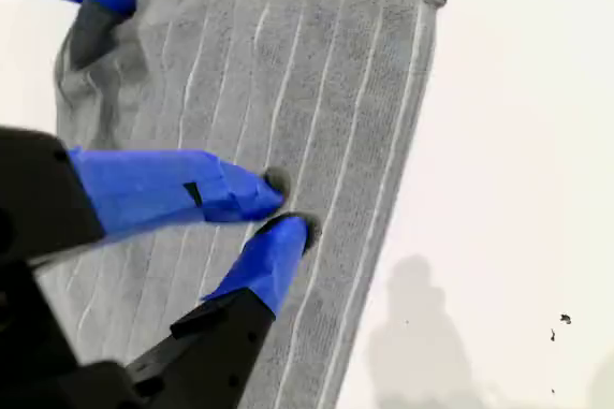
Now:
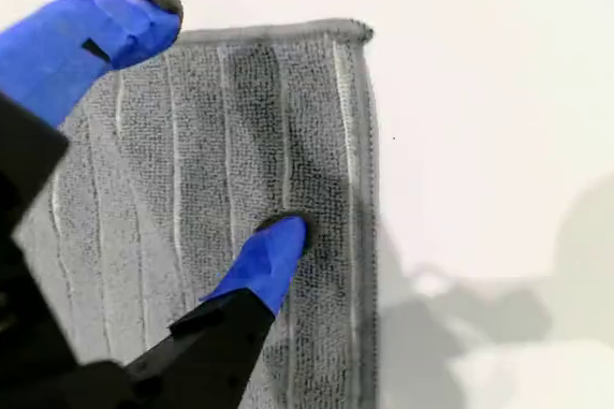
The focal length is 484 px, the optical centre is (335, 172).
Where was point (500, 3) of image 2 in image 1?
[527, 9]
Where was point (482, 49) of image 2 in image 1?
[509, 34]
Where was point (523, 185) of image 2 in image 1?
[513, 119]
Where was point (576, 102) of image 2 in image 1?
[556, 73]
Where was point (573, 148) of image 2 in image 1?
[548, 100]
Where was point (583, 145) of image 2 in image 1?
[554, 99]
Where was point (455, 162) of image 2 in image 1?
[476, 99]
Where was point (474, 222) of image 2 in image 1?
[478, 139]
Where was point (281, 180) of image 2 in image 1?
[359, 96]
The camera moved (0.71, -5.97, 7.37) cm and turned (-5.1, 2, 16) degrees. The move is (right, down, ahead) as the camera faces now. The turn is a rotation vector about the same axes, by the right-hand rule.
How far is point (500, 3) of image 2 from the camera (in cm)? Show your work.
In image 1: (527, 9)
Lens distortion: small
With the camera's turn undone = (527, 9) rotated by (5.1, -2, -16) degrees = (455, -84)
Disparity in y = -84 − 3 = -87 px
Pixels from centre = -84 − 172 = -256 px
Depth = (focal length × move down − pixels from centre × move ahead) ÷ disparity = (484 × (-5.97) − (-256) × 7.37) ÷ (-87) = (-2889.48 − (-1886.72)) ÷ (-87) = -1002.76 ÷ (-87) = 11.5 cm
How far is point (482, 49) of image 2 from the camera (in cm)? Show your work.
In image 1: (509, 34)
Lens distortion: small
With the camera's turn undone = (509, 34) rotated by (5.1, -2, -16) degrees = (444, -54)
Disparity in y = -54 − 49 = -103 px
Pixels from centre = -54 − 172 = -226 px
Depth = (focal length × move down − pixels from centre × move ahead) ÷ disparity = (484 × (-5.97) − (-226) × 7.37) ÷ (-103) = (-2889.48 − (-1665.62)) ÷ (-103) = -1223.86 ÷ (-103) = 11.9 cm
